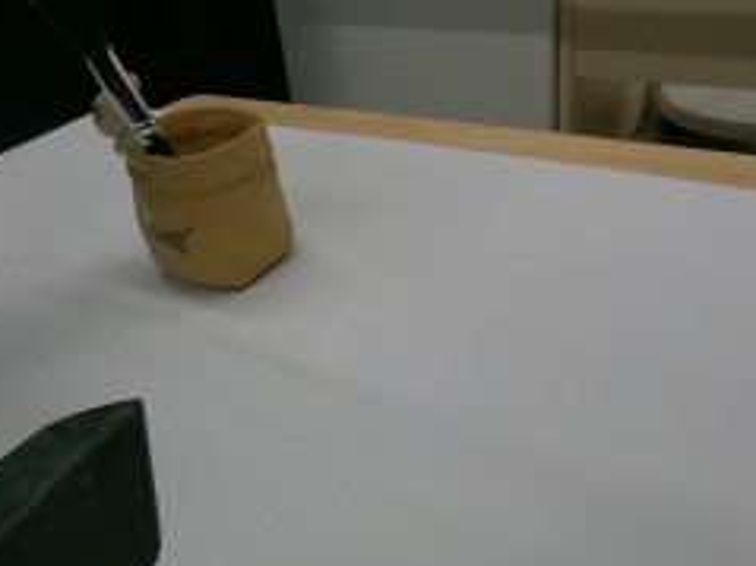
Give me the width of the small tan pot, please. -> Roughly 7.7 cm.
